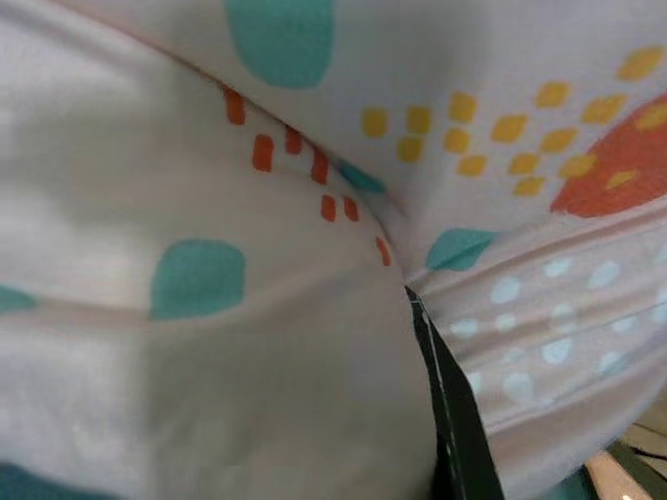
Report the depth value at the surface at (x=340, y=175).
77 mm

Report the depth value at the surface at (x=499, y=128).
64 mm

Report the depth value at the surface at (x=532, y=406).
108 mm

Report the depth value at the surface at (x=568, y=181).
74 mm

Report the depth value at the surface at (x=517, y=343).
102 mm

Report the depth value at the surface at (x=648, y=216).
93 mm

What is the distance between the camera and the surface at (x=498, y=180)?
72 mm

Estimate, in the real 3D scene, the distance from the surface at (x=648, y=216) to the surface at (x=340, y=175).
70 mm

